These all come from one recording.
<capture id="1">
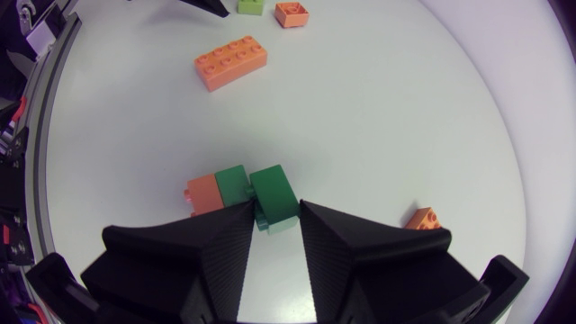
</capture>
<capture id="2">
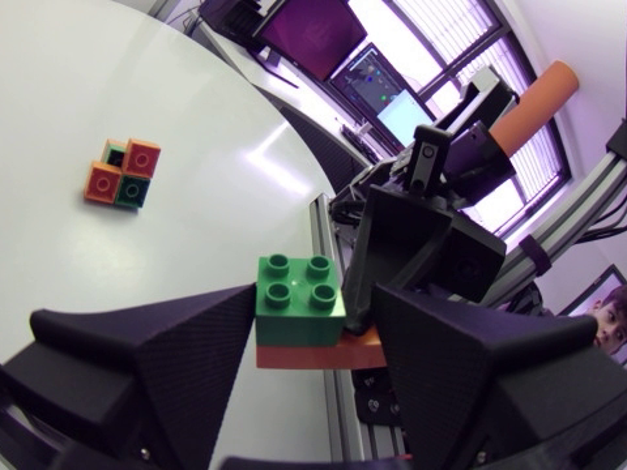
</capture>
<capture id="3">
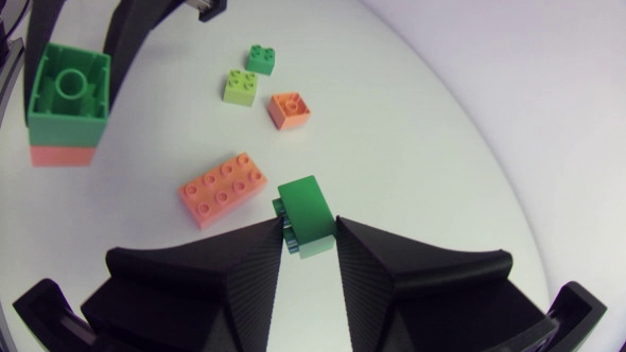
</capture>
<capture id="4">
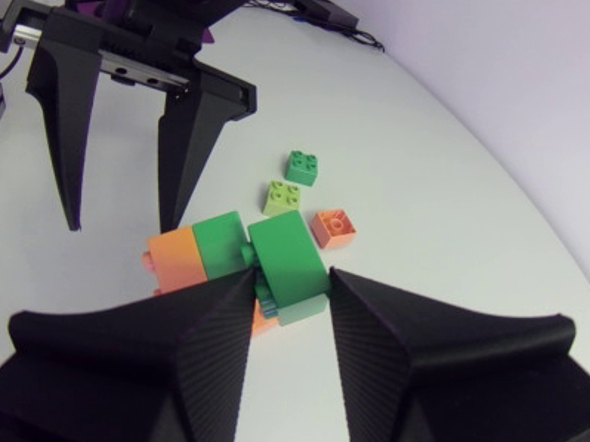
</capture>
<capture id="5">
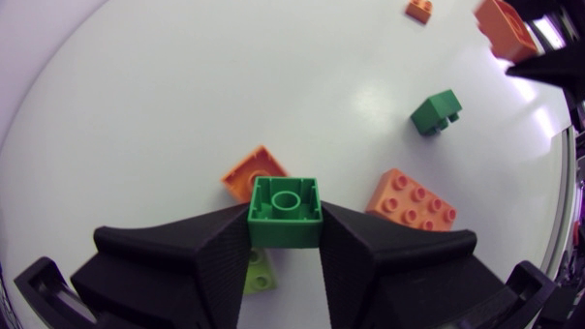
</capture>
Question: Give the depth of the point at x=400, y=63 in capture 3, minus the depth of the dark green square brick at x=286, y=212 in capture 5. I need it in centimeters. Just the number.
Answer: 37.5

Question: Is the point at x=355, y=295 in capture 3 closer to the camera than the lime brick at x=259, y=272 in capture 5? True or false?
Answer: true

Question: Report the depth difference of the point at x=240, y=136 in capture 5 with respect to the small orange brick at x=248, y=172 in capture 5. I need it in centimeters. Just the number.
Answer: 3.0

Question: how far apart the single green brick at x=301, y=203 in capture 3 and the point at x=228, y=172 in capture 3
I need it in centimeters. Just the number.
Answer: 7.8

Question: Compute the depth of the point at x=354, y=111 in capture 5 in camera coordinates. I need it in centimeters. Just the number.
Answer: 16.1

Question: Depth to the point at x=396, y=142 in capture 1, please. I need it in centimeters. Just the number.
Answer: 18.8

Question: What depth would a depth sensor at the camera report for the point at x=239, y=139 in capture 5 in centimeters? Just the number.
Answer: 15.5

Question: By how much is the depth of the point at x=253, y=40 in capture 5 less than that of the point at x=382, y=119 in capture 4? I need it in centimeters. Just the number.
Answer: 37.1

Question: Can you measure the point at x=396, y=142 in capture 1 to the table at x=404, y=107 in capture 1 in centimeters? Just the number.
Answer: 5.3

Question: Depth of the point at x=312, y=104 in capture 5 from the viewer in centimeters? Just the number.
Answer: 16.2

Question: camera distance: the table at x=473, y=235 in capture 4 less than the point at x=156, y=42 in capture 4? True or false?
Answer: false

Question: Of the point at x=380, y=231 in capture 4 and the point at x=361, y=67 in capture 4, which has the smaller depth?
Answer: point at x=380, y=231 in capture 4

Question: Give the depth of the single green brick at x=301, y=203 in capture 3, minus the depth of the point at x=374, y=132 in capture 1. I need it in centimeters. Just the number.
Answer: -6.1

